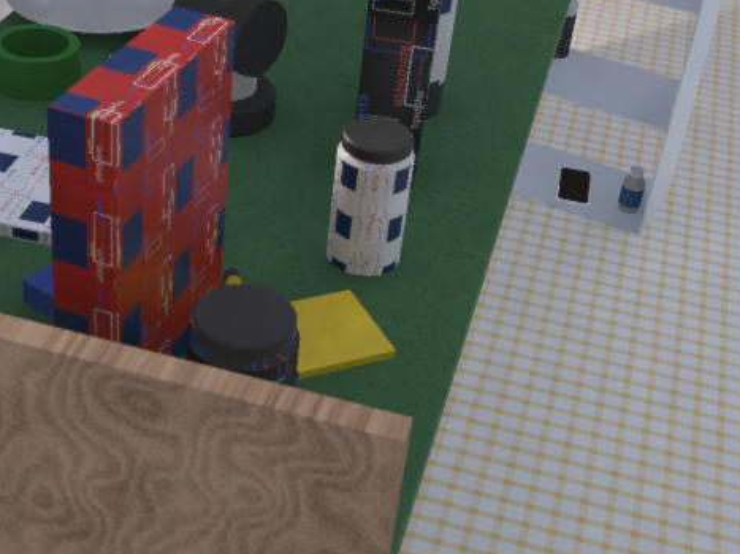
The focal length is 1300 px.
What's the distance between the box near (401, 40) and the tile near (336, 334) (cm)? A rough figure will do.
32 cm

Seen from the camera, which is farther off, point (289, 320) or the tile near (336, 334)?
The tile near (336, 334)

distance camera the box near (401, 40)
[cm] A rough figure will do.
127 cm

Pick the farther one: point (244, 279) or point (43, 488).
Point (244, 279)

Let me know the depth of point (200, 333). [cm] A rough figure will do.
92 cm

